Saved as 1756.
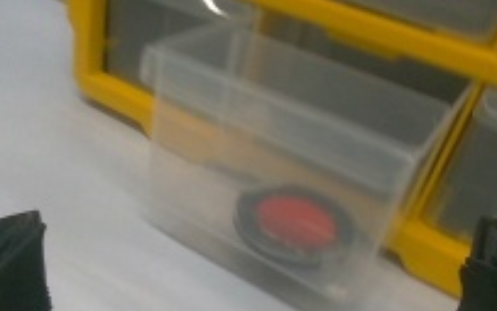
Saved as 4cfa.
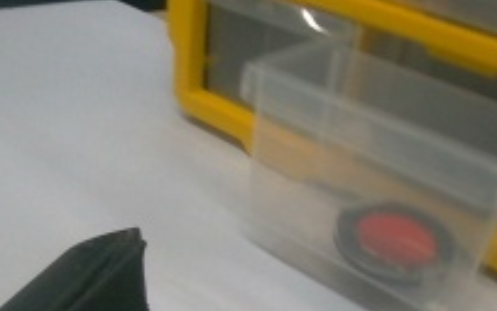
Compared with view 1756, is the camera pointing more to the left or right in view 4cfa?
left

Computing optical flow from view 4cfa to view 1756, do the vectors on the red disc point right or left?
left

